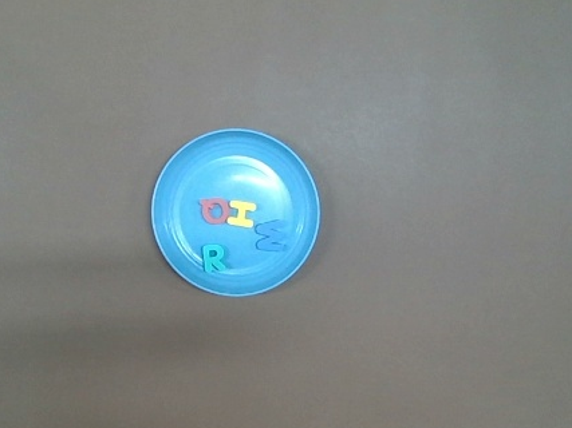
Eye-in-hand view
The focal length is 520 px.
Q1. If I'm looking through this camera, how far away is the spot at column 347, row 344 (inches)? Answer in JSON.
A1. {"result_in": 25.7}

Q2. Find the distance between the spot at column 347, row 344 and the spot at column 105, row 356. (Unit: inches) Answer in JSON.
A2. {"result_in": 12.1}

Q3. Any idea how far the spot at column 22, row 274 is from the spot at column 307, row 408 (inches)? Answer in JSON.
A3. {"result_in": 15.7}

Q4. What's the range from the camera to the spot at column 390, row 214 (inches)? Answer in JSON.
A4. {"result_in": 25.5}

Q5. Need depth of the spot at column 150, row 391 from the camera. (Unit: inches) Answer in JSON.
A5. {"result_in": 25.2}

Q6. What's the z-distance of the spot at column 105, row 356 from the camera (inches)? Answer in JSON.
A6. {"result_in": 24.9}

Q7. Camera-to-spot at column 229, row 401 range (inches)? Answer in JSON.
A7. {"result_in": 25.5}

